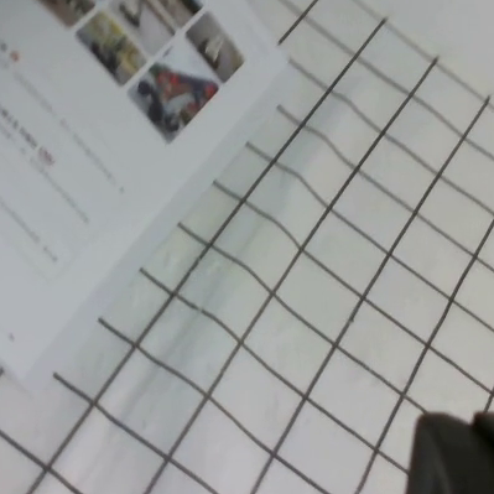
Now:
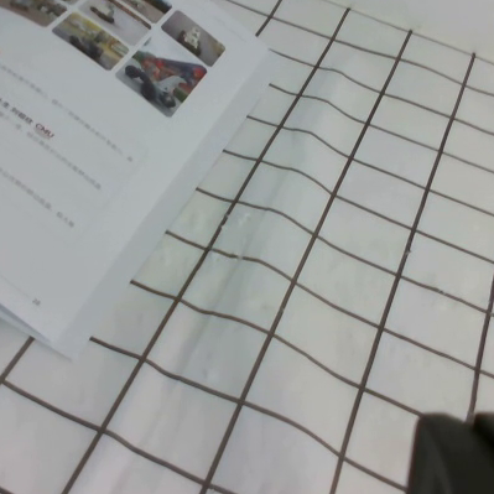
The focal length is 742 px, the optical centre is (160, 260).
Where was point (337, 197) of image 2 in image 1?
[304, 252]
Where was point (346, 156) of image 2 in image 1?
[325, 206]
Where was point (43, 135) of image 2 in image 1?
[45, 161]
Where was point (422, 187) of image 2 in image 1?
[385, 251]
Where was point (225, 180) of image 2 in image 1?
[207, 217]
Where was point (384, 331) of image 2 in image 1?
[307, 400]
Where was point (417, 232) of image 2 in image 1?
[366, 300]
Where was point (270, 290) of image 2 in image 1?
[217, 349]
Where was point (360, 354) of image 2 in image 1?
[280, 421]
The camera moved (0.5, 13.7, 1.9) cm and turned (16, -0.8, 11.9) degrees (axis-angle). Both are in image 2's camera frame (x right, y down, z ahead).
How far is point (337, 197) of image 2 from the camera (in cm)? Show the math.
In image 1: (304, 252)
Lens distortion: small
With the camera's turn undone = (304, 252) rotated by (-16, 0.8, -11.9) degrees = (337, 430)
Parallax in y = 430 − 197 = 233 px
Pixels from centre = 430 − 260 = 170 px
Depth = (focal length × move down − pixels from centre × move ahead) / parallax = (742 × 13.7 − 170 × 1.9) / 233 = (10165.4 − 323) / 233 = 9842.4 / 233 = 42.2 cm
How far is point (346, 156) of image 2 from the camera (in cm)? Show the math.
In image 1: (325, 206)
Lens distortion: small
With the camera's turn undone = (325, 206) rotated by (-16, 0.8, -11.9) degrees = (345, 379)
Parallax in y = 379 − 156 = 223 px
Pixels from centre = 379 − 260 = 119 px
Depth = (focal length × move down − pixels from centre × move ahead) / parallax = (742 × 13.7 − 119 × 1.9) / 223 = (10165.4 − 226.1) / 223 = 9939.3 / 223 = 44.6 cm
